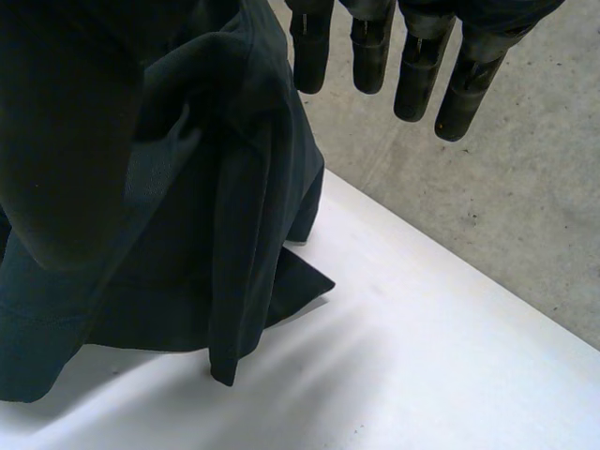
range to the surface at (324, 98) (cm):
79.5
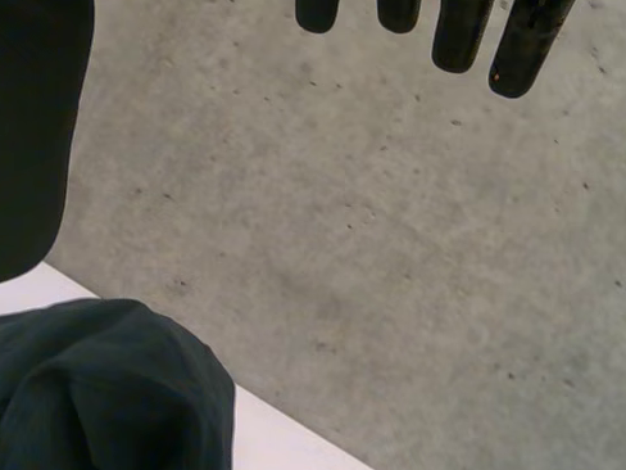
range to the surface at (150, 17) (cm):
62.3
